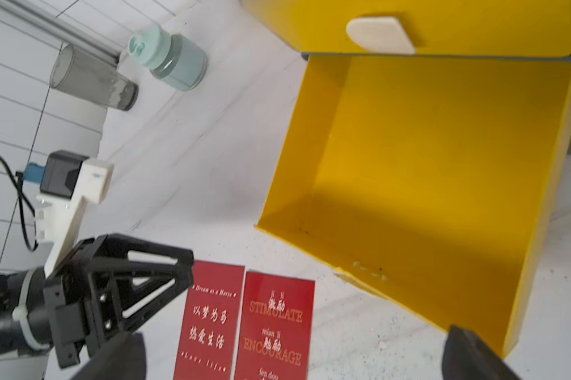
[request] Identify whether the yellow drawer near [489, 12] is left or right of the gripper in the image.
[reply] right
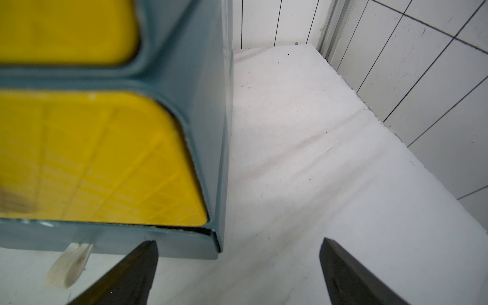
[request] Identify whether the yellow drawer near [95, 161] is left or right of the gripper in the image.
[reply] left
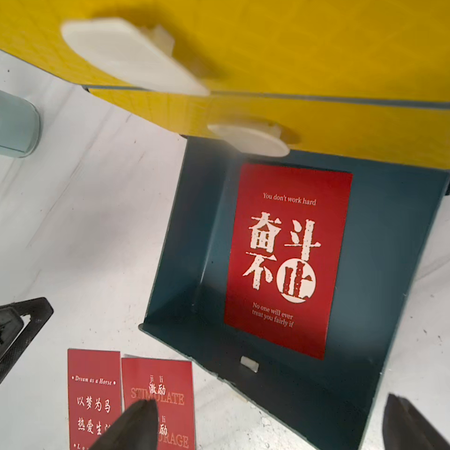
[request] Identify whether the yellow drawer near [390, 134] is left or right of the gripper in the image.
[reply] right
